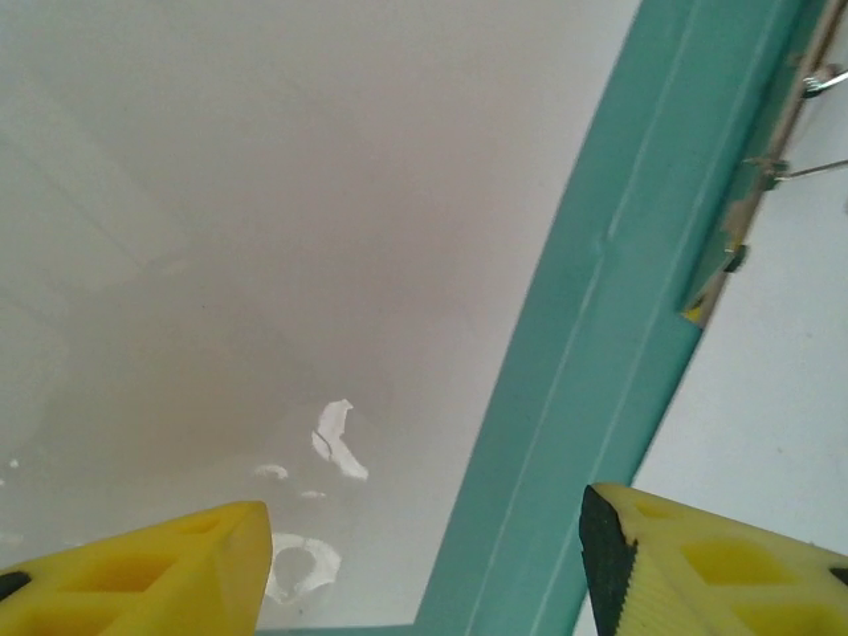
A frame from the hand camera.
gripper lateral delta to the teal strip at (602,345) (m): right: 0.046
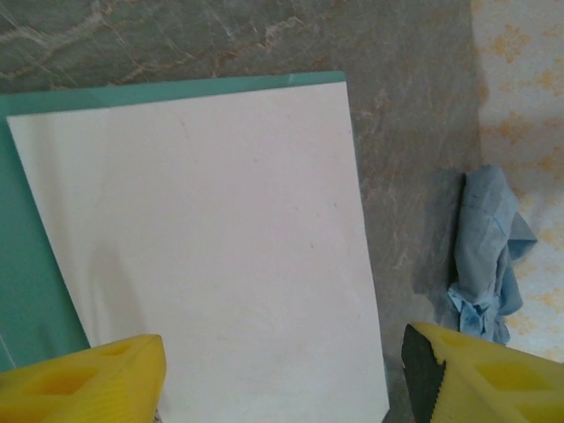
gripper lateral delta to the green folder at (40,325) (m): left: 0.082
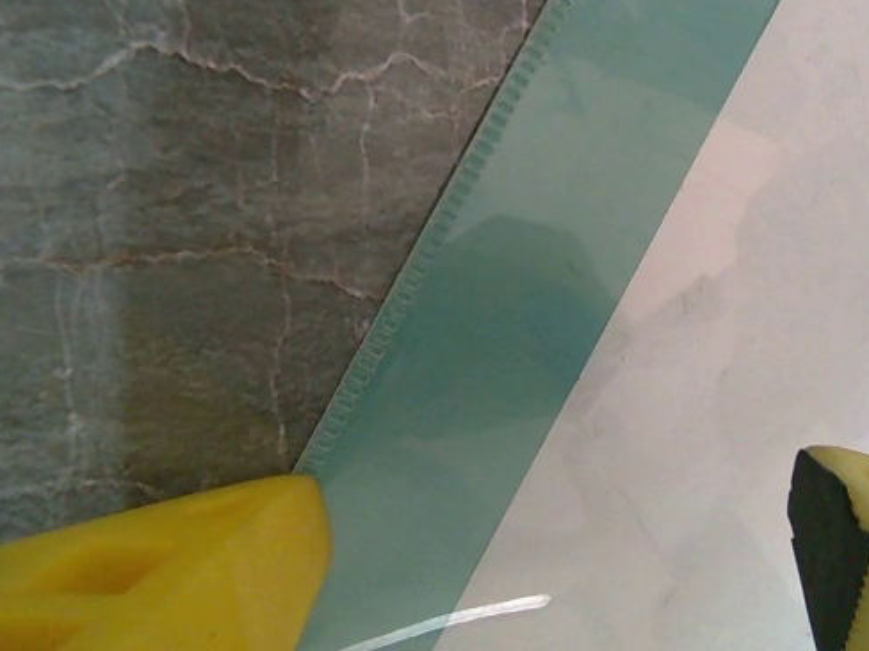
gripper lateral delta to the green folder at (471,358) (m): left: 0.011
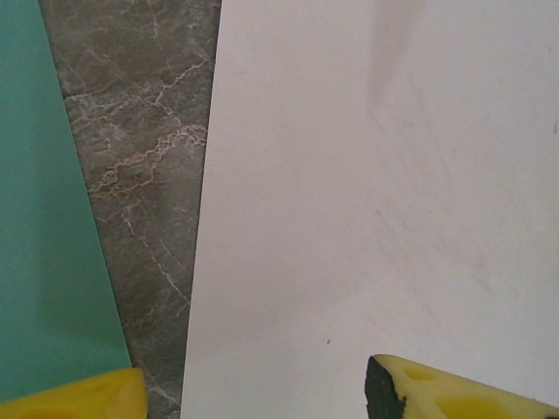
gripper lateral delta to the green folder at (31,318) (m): left: 0.053
